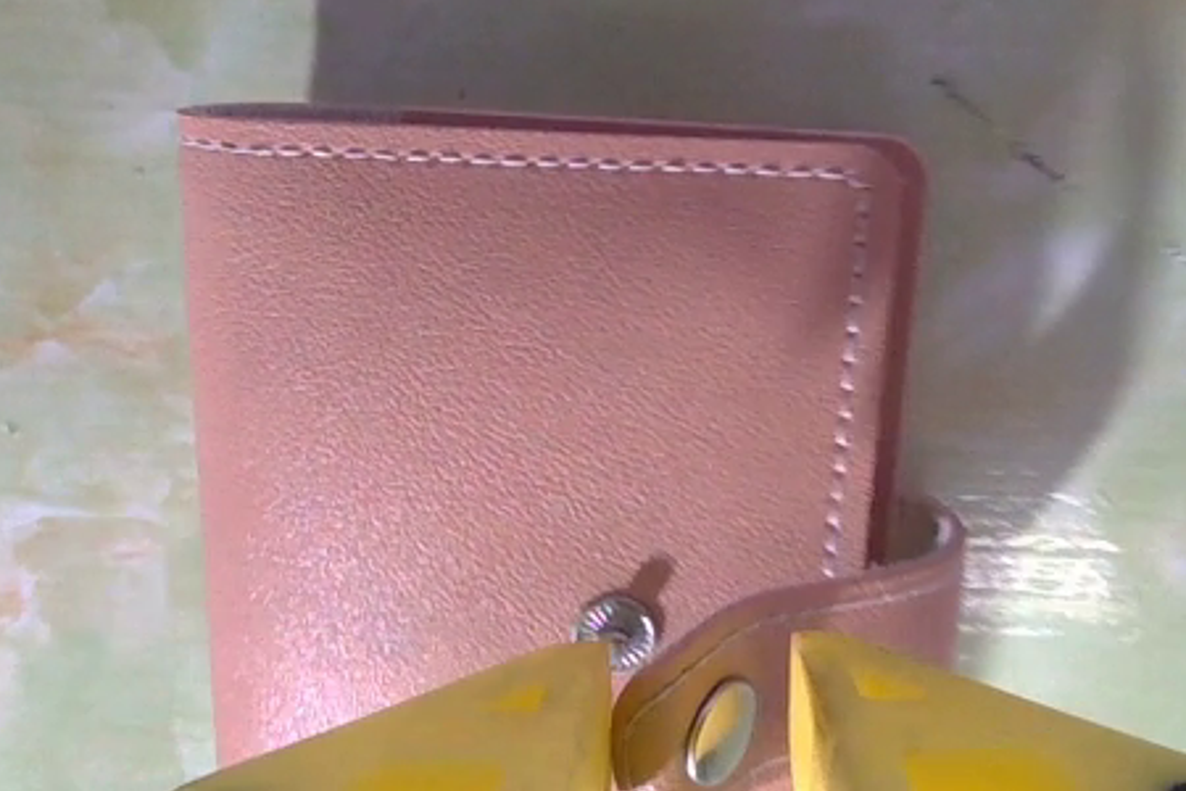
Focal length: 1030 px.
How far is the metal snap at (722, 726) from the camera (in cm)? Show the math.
Actual size ≈ 1.0 cm
Opposite edges: (704, 784), (738, 681)
Apparent size = sqrt((738 - 704)^2 + (784 - 681)^2) = 108 px
Distance = focal length * actual size / apparent size = 1030 * 1.0 / 108 = 9.5 cm
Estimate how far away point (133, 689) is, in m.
0.138
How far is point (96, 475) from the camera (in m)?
0.131
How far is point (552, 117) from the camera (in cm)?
10.5
